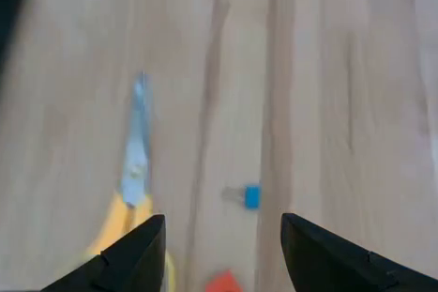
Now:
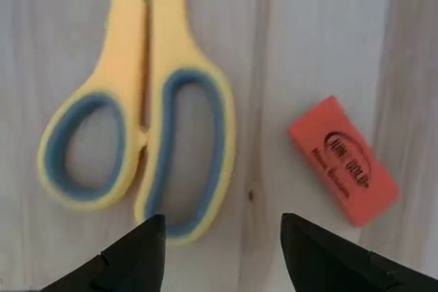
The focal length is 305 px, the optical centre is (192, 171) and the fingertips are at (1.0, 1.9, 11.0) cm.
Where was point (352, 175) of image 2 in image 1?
out of view
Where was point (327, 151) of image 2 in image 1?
out of view
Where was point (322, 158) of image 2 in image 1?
out of view
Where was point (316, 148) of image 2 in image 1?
out of view
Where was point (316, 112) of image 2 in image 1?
[220, 279]
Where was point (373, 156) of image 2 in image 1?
out of view
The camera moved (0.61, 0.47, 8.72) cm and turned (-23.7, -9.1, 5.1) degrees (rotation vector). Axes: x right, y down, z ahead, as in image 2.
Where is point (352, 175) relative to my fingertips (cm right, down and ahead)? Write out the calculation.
Match in image 1: out of view, so can't triangulate
Estimated depth ≈ 11.2 cm
Right of the camera = (x - centre x) × depth / focal length = (352 - 192) × 11.2 / 305 = 5.9 cm
Down from the camera = (y - centre y) × depth / focal length = (175 - 171) × 11.2 / 305 = 0.1 cm
Offset = (right, down, depth) - fingertips = (5.9, 0.1, 11.2) - (1.0, 1.9, 11.0) = (4.9, -1.8, 0.2) cm
Between the fingers? maybe
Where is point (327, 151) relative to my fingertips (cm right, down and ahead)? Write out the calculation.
Match in image 1: out of view, so can't triangulate
Estimated depth ≈ 11.1 cm
Right of the camera = (x - centre x) × depth / focal length = (327 - 192) × 11.1 / 305 = 4.9 cm
Down from the camera = (y - centre y) × depth / focal length = (151 - 171) × 11.1 / 305 = -0.7 cm
Offset = (right, down, depth) - fingertips = (4.9, -0.7, 11.1) - (1.0, 1.9, 11.0) = (3.9, -2.6, 0.1) cm
Between the fingers? no
